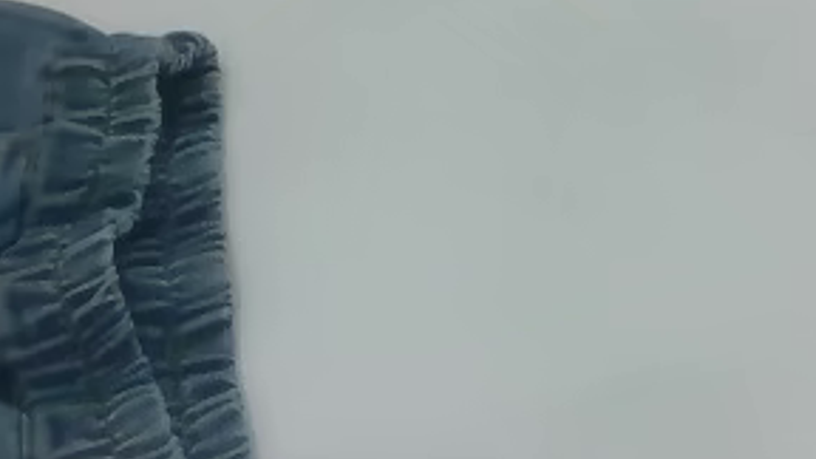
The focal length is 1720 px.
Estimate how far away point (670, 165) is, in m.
0.51
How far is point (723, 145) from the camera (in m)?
0.51
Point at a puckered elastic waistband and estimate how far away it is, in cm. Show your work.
Location: (109, 301)
Edges: (19, 383), (233, 362)
Apparent size = sqrt((233 - 19)^2 + (383 - 362)^2) = 215 px
Real size ≈ 6.4 cm
Distance from the camera = focal length * real size / apparent size = 1720 * 6.4 / 215 = 51.2 cm
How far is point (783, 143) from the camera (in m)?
0.51
